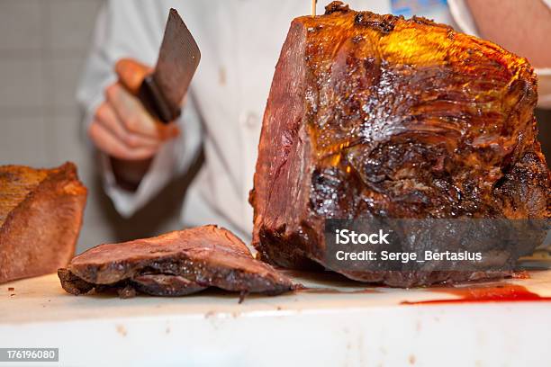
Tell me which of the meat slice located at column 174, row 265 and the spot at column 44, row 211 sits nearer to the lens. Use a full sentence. The meat slice located at column 174, row 265 is the nearer one.
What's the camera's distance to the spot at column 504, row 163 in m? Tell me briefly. Estimated at 0.84 meters.
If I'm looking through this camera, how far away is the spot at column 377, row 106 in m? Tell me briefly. 0.82 meters from the camera.
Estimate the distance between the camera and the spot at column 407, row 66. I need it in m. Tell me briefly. Its depth is about 0.82 meters.
